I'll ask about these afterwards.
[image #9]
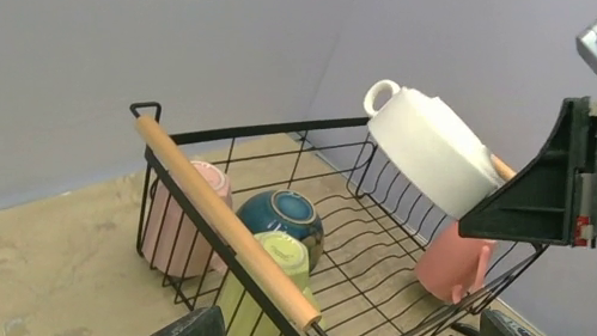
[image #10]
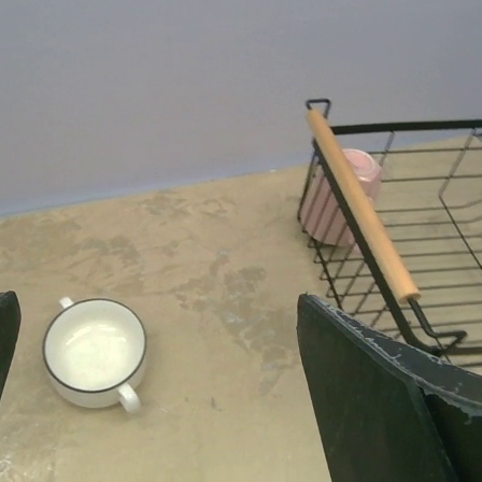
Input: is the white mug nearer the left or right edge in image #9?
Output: right
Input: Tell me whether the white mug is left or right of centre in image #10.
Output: left
